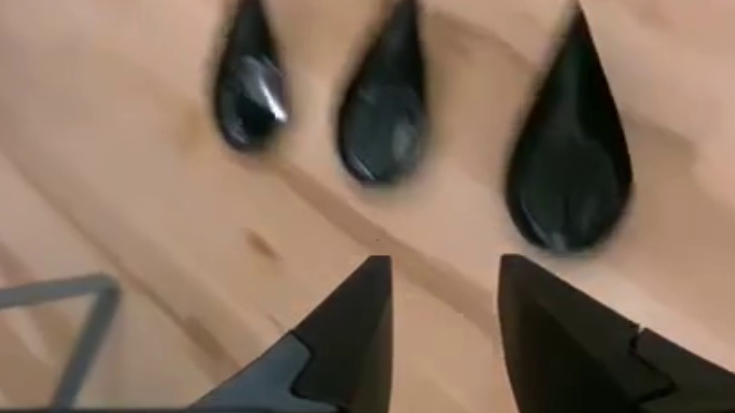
Question: Taking depth into account, what's the distance between point 685,310 and point 455,274? Roughly is fine. Tell me briefly.
Answer: Measured in 3D, the distance from point 685,310 to point 455,274 is 94 millimetres.

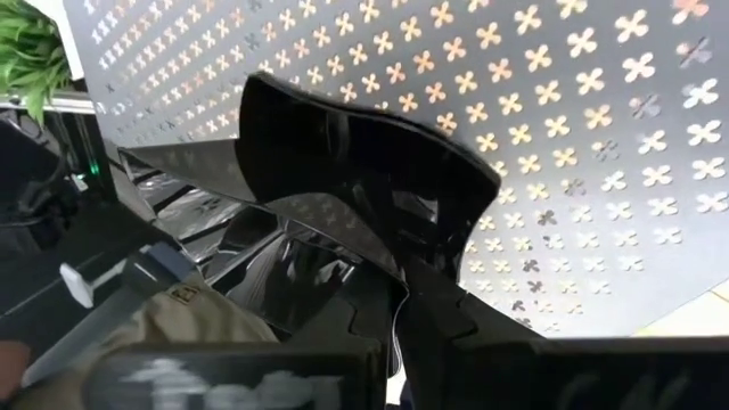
Question: Taking depth into account, what's the distance between point 564,222 and point 139,89? Roughly is fine. Tell me briefly.
Answer: Measured in 3D, the distance from point 564,222 to point 139,89 is 222 millimetres.

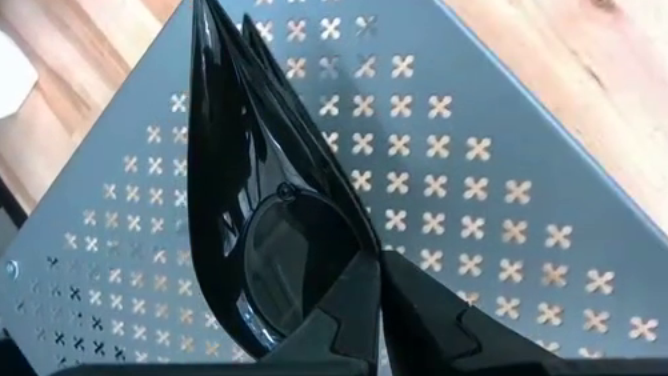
Question: Taking depth into account, what's the distance between point 8,232 and point 475,322? Roughly is fine. Tell me briefly.
Answer: Measured in 3D, the distance from point 8,232 to point 475,322 is 2074 millimetres.

